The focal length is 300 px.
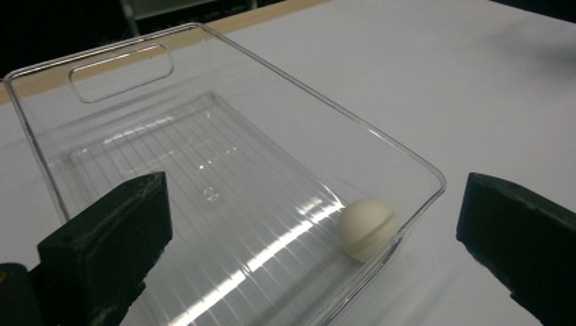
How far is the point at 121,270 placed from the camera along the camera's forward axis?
0.063m

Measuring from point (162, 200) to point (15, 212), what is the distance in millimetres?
233

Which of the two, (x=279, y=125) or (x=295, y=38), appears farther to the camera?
(x=295, y=38)

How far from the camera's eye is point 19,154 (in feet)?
0.885

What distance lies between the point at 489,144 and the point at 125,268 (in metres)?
0.333

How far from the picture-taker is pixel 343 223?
183 millimetres

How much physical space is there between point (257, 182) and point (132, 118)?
0.529 feet

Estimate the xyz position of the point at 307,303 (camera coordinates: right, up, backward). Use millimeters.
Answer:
(12, -88, -185)

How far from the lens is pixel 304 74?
37.6cm

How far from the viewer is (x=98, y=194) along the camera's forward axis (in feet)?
0.781

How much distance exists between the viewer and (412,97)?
13.68 inches

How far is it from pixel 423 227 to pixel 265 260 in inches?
4.86

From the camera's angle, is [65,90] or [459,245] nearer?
[459,245]

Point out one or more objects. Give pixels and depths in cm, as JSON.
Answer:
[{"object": "ball", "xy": [367, 228], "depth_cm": 17.4}]

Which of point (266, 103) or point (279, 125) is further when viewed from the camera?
point (266, 103)

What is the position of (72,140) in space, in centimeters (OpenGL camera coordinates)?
(-20.9, 2.2, -28.4)

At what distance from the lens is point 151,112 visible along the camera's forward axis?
31.4 cm

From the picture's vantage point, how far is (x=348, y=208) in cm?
18.9
